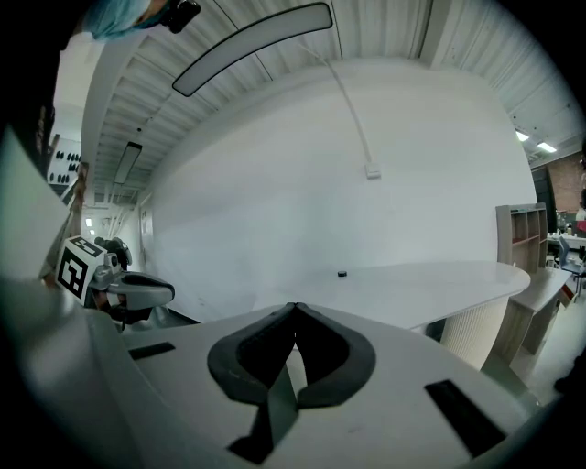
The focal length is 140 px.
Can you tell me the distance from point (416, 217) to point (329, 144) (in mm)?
726

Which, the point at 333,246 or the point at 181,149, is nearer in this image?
the point at 333,246

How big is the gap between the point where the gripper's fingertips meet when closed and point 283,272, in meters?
0.88

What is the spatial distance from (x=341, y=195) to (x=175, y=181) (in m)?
2.02

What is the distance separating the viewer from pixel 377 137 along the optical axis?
72.0cm

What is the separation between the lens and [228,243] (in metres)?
1.11

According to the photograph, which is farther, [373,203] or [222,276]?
[222,276]

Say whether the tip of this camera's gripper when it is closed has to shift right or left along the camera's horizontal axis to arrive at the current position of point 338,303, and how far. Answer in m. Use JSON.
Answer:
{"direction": "right", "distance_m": 0.161}

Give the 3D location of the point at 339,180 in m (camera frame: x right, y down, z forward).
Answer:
(0.279, -0.333, 0.814)

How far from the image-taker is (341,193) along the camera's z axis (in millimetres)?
814

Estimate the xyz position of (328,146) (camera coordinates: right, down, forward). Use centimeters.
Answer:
(22.6, -59.2, 82.7)

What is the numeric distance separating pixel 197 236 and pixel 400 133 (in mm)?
1945

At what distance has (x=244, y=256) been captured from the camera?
1058 mm

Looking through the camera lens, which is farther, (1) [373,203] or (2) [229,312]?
(2) [229,312]

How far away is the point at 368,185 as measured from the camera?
75.7 cm

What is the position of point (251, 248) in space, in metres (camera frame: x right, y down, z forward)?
(-0.334, 0.114, 1.032)

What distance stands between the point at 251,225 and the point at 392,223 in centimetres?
96.0

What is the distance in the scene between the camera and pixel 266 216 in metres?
0.98

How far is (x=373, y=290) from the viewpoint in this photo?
0.48 metres

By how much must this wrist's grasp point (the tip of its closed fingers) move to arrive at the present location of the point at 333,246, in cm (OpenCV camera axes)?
(24.9, 2.7, 73.0)

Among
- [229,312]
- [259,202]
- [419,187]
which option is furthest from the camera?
[229,312]

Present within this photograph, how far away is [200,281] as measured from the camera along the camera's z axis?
1266 mm

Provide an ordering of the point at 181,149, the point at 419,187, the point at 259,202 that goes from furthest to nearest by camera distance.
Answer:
the point at 181,149, the point at 259,202, the point at 419,187

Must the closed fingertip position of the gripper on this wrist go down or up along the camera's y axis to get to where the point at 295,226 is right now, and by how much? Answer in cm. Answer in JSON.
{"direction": "up", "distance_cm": 10.1}

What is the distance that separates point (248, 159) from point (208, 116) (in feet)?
3.71

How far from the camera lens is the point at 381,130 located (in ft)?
2.32

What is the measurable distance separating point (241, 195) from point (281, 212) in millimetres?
394
